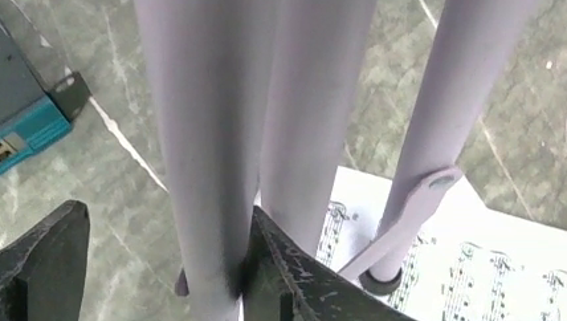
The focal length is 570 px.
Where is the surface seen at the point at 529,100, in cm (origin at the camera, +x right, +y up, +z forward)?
(13.3, 3.4, 34.0)

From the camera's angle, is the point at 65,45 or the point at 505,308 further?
the point at 65,45

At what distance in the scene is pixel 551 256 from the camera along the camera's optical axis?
0.31 meters

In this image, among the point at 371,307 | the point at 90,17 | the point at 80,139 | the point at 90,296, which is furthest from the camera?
the point at 90,17

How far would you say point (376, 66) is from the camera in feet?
1.12

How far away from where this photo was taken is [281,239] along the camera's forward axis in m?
0.12

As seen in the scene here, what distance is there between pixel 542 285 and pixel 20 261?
274mm

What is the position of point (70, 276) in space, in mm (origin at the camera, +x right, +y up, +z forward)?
(-46, -25, 119)

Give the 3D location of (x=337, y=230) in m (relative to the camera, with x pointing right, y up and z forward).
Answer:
(0.026, -0.036, 0.307)

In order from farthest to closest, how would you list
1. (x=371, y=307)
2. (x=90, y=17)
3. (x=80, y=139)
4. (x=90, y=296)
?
(x=90, y=17) → (x=80, y=139) → (x=90, y=296) → (x=371, y=307)

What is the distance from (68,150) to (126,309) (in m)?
0.10

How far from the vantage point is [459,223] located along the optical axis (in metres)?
0.31

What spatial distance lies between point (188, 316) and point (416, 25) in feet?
0.69

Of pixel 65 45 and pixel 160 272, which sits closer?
pixel 160 272

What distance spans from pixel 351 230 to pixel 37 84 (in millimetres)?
180

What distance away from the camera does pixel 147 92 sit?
1.082ft

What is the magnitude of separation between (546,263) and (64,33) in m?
0.29

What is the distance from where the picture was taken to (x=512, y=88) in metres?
0.34

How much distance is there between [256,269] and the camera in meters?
0.11

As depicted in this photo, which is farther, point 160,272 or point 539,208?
point 539,208

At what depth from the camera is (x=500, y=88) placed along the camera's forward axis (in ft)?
1.12

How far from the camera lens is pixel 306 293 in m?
0.09

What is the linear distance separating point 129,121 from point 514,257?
0.21m
